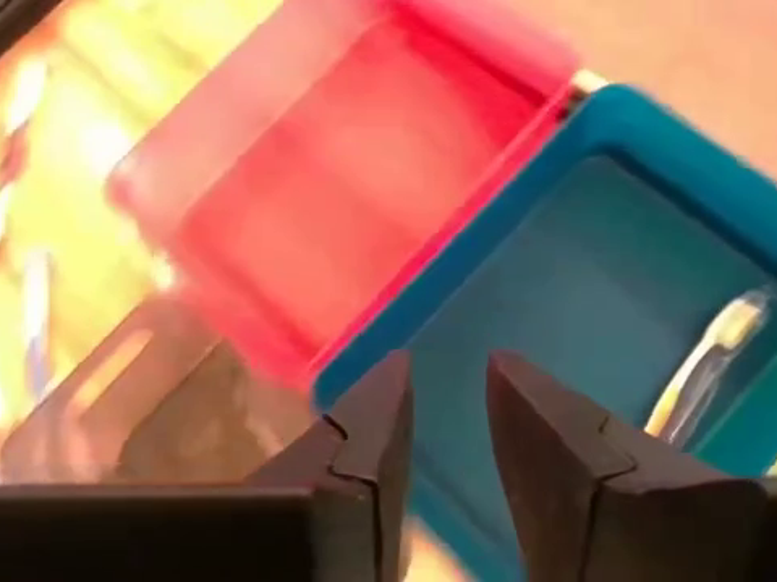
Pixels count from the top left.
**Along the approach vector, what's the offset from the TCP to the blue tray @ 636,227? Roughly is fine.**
About 235mm along the axis.

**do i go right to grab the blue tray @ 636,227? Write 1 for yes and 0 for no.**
1

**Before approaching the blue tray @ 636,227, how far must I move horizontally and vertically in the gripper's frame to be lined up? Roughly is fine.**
You'd move 135mm to the right and 27mm down.

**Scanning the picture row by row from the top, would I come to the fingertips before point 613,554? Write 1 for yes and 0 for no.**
1.

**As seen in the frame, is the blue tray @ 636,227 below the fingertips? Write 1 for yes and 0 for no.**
0.

